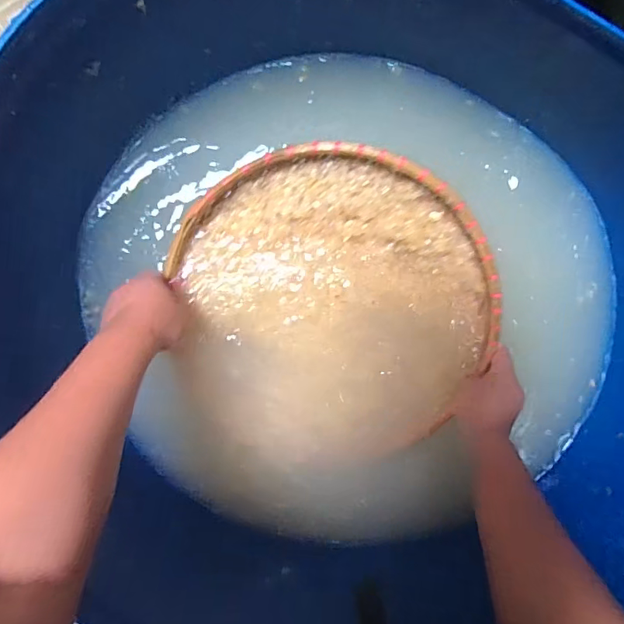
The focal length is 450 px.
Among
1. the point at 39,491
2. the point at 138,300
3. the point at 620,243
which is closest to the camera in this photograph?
the point at 39,491

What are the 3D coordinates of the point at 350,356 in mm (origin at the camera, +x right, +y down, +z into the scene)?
(45, 50, 499)

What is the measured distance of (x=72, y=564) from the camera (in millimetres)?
266

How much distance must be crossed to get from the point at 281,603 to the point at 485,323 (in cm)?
37.4

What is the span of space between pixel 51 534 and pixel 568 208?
1.749 ft

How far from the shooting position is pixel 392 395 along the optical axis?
0.509m

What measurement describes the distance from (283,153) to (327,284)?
139mm

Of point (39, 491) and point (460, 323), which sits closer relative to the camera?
point (39, 491)

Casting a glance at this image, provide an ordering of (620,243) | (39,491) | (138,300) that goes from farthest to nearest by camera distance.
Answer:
1. (620,243)
2. (138,300)
3. (39,491)

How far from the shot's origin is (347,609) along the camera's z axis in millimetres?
463

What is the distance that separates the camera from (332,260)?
1.594ft

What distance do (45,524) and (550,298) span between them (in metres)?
0.505

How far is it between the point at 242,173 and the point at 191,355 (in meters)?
0.204

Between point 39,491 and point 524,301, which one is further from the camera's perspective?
point 524,301

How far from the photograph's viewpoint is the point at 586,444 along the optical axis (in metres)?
0.496

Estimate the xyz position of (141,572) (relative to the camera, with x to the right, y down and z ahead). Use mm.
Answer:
(-180, 277, 493)

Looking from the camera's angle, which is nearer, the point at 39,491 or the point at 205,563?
the point at 39,491

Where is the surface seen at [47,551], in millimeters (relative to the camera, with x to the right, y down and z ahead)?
(-143, 131, 256)

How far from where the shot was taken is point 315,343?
19.61 inches

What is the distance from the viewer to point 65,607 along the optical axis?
258 millimetres

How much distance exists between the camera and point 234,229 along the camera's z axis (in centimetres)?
48.4

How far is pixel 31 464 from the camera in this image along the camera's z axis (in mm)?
286
